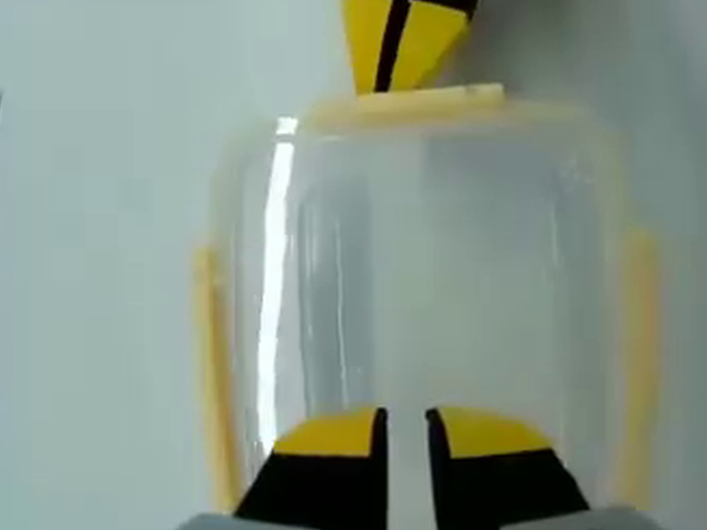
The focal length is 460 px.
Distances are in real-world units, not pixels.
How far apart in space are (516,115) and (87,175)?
0.26m

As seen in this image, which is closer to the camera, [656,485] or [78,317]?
[656,485]

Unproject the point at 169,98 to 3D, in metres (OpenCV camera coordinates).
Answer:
(-0.112, -0.094, 0.241)

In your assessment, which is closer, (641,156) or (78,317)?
(641,156)

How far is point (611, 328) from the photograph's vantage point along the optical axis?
188mm

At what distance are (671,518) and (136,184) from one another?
0.35 meters

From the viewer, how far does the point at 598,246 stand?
19.0 cm

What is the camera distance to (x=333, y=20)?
0.22m

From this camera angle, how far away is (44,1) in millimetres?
282

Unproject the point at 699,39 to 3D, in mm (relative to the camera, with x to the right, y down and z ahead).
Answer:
(193, -120, 177)

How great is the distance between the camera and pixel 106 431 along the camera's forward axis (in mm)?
244

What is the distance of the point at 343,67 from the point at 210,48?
0.09m

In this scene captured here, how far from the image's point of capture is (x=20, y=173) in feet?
0.89

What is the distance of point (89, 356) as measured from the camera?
24.8 centimetres

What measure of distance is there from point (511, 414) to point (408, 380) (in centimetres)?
5.2

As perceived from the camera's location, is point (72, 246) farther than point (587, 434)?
Yes

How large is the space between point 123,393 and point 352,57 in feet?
0.74

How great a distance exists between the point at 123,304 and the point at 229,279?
2.94 inches

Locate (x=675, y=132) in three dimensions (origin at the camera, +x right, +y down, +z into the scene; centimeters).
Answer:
(16.3, -6.3, 18.1)

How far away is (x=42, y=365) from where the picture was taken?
259 millimetres

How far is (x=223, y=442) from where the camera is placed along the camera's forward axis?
22.0 centimetres
